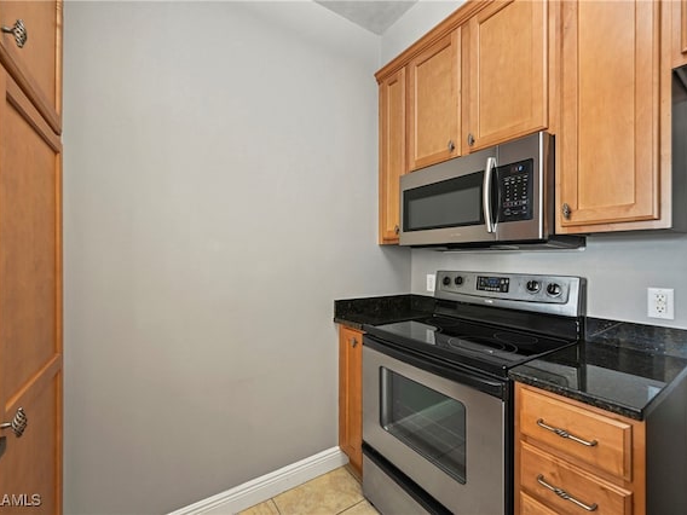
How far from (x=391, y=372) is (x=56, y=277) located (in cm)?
142

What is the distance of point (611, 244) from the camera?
1.41 m

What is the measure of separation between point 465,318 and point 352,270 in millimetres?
728

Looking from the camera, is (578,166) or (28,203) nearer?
(28,203)

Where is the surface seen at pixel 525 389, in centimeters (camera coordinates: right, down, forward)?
(59, 43, 108)

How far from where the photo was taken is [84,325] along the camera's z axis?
1.38 metres

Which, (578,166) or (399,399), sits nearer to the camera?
(578,166)

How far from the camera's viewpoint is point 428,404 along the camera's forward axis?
1.47m

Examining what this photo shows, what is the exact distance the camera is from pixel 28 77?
2.75 ft

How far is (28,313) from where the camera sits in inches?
34.9

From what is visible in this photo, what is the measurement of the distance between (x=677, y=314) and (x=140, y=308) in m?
2.14

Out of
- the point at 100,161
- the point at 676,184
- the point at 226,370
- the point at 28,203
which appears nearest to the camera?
the point at 28,203

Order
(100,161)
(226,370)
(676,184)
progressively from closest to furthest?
1. (676,184)
2. (100,161)
3. (226,370)

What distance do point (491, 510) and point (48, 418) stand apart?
147 centimetres

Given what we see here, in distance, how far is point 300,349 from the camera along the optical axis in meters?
1.94

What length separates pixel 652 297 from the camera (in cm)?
129

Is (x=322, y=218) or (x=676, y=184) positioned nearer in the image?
(x=676, y=184)

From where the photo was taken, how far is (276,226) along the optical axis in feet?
6.04

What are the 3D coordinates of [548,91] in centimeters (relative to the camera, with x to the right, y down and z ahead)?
(80, -65, 130)

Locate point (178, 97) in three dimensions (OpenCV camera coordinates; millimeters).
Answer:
(-774, -752, 1575)

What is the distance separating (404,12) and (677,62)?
62.5 inches

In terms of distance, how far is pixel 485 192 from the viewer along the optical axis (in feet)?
4.75

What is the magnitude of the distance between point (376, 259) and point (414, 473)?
121 cm
